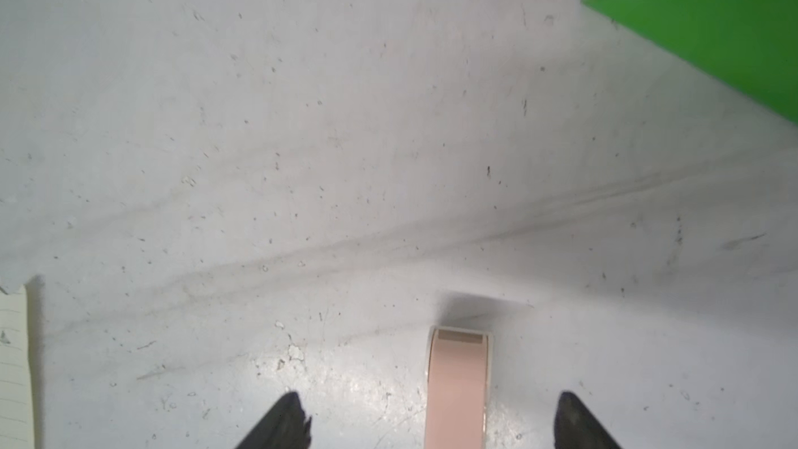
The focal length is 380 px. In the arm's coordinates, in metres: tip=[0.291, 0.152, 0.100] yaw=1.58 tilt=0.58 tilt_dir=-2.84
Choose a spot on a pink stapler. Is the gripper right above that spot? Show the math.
Pink stapler: at (456, 423)
Spot straight below the gripper: (457, 348)
Error right in the picture ≈ 0.000 m
Error up in the picture ≈ -0.027 m
Picture right, in the arm's axes = (cos(yaw), sin(yaw)) = (cos(1.58), sin(1.58)) = (-0.009, 1.000)
Picture up, in the arm's axes = (-sin(yaw), cos(yaw)) = (-1.000, -0.009)
Move = error right · picture right + error up · picture up = 0.000 · (-0.009, 1.000) + (-0.027) · (-1.000, -0.009) = (0.027, 0.000) m
Target = tip + move = (0.291, 0.152) + (0.027, 0.000) = (0.318, 0.152) m
Length of the move = √(0.027² + 0.000²) = 0.027 m
Lined up (within 0.02 m)? 0.027 ≥ 0.02, so no
